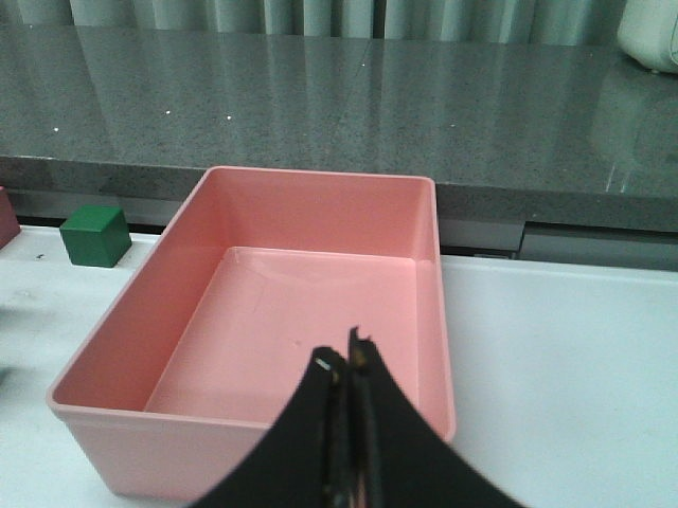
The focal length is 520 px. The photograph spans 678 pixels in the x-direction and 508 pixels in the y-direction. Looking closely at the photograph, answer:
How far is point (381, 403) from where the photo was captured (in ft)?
0.284

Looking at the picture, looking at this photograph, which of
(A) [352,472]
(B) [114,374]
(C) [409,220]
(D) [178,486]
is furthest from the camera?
(C) [409,220]

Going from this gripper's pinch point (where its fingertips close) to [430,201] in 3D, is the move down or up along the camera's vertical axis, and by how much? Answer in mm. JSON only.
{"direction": "up", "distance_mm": 71}

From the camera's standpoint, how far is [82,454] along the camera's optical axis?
0.396m

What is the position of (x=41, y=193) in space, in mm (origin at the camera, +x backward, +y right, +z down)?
(-622, -347, -57)

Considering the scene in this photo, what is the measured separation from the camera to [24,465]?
15.33 inches

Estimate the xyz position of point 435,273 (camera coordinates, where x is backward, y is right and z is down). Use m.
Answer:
(-0.421, 0.081, 0.026)

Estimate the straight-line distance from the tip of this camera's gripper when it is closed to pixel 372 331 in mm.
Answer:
383

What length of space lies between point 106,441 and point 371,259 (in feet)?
1.093

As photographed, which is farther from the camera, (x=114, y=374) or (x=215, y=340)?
(x=215, y=340)

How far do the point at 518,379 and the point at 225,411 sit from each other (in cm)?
25.0

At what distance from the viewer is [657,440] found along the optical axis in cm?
40.6

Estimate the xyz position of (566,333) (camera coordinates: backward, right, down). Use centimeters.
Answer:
(-49.9, 21.9, 8.8)

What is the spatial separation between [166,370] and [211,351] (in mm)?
41

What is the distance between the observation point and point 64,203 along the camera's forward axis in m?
0.626

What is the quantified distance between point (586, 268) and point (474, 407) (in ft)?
0.807

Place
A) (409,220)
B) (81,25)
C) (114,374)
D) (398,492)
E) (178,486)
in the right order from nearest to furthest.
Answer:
1. (398,492)
2. (178,486)
3. (114,374)
4. (409,220)
5. (81,25)

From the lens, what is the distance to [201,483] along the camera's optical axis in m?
0.345

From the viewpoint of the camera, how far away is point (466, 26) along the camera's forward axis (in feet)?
3.462

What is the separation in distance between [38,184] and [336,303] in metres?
0.379

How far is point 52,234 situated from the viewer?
0.630 m

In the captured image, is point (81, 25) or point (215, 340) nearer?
point (215, 340)

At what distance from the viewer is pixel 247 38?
1027 mm

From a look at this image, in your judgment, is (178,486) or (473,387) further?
(473,387)

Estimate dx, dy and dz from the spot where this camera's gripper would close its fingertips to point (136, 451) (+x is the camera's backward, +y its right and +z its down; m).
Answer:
(-0.212, -0.128, 0.099)

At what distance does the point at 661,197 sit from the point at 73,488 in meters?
0.581

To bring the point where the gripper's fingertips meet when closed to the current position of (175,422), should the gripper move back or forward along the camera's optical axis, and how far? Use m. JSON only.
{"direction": "forward", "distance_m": 0.186}
